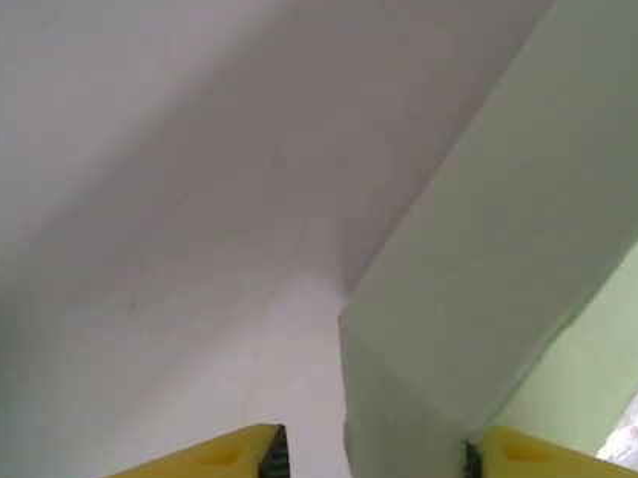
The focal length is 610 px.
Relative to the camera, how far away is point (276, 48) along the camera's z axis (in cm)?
21.0

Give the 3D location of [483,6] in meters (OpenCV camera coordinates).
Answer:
(0.057, -0.080, 0.203)

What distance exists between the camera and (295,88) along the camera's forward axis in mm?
209

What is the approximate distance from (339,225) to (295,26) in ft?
0.233

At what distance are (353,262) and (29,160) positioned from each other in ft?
0.393

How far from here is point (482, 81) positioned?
0.202m

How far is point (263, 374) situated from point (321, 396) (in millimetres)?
21

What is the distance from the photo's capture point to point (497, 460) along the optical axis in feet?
0.248

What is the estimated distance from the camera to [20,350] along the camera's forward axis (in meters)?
0.218

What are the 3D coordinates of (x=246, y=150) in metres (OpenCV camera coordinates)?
(-0.025, -0.031, 0.211)

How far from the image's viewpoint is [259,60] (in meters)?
0.210

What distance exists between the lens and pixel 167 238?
213 millimetres

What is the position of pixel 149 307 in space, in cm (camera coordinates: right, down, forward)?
(-5.8, 2.4, 21.3)

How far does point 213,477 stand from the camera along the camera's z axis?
0.075 m

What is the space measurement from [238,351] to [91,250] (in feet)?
0.205

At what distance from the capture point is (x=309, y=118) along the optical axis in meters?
0.208

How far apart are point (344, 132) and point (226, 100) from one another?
1.68 inches
